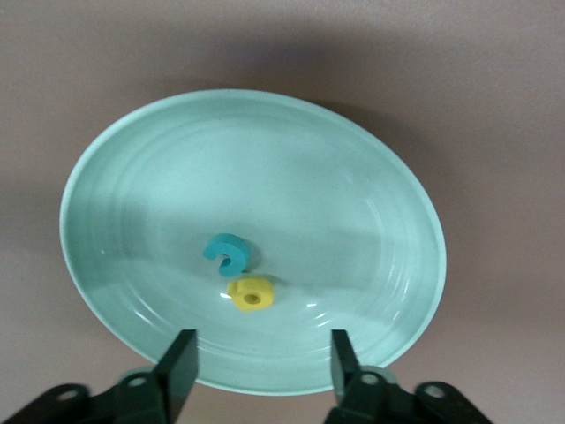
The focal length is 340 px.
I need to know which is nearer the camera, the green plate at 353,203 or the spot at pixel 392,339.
the green plate at 353,203
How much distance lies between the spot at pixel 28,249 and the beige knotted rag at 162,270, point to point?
There isn't a beige knotted rag in this view.
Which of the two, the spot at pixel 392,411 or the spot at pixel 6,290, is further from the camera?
the spot at pixel 6,290
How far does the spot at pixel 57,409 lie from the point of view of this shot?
3.8 inches
